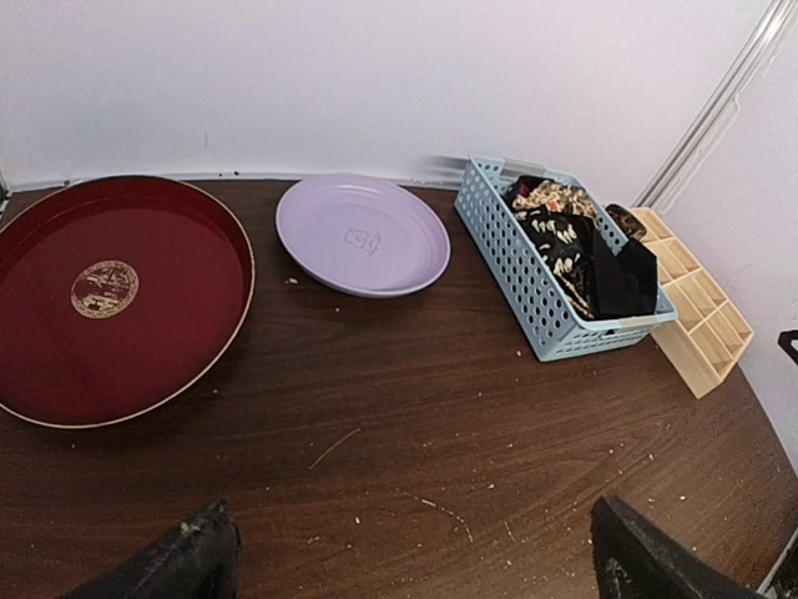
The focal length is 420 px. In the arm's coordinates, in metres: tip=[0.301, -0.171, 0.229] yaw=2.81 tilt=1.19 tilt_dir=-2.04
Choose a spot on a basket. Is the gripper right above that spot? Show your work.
Basket: at (557, 333)
Where the gripper would land: (317, 583)
Gap right in the picture: about 0.209 m
Gap up in the picture: about 0.238 m
Picture right, in the arm's axes = (cos(yaw), sin(yaw)) = (cos(2.81), sin(2.81)) = (-0.946, 0.326)
Picture up, in the arm's axes = (-sin(yaw), cos(yaw)) = (-0.326, -0.946)
Move = gap right * picture right + gap up * picture up = 0.209 * (-0.946, 0.326) + 0.238 * (-0.326, -0.946) = (-0.275, -0.157) m
New position = tip + move = (0.301, -0.171) + (-0.275, -0.157) = (0.026, -0.328) m
Distance to move = sqrt((-0.275)^2 + (-0.157)^2) = 0.317 m
Lined up (within 0.02 m)? 0.317 >= 0.02, so no
